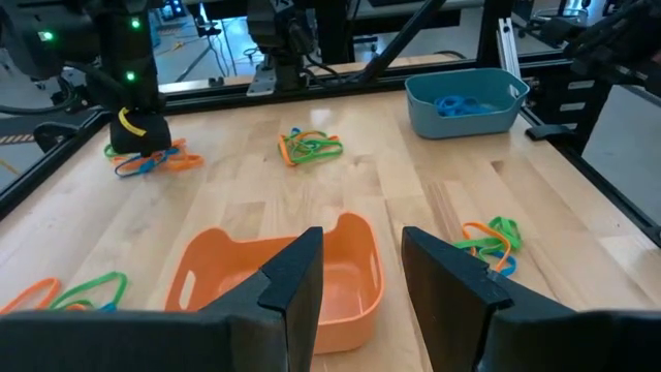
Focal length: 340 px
hand lateral shift for the orange basket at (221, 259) (inches) ... left 4.4
remaining TCP advance to the orange basket (inches) ... 6.4
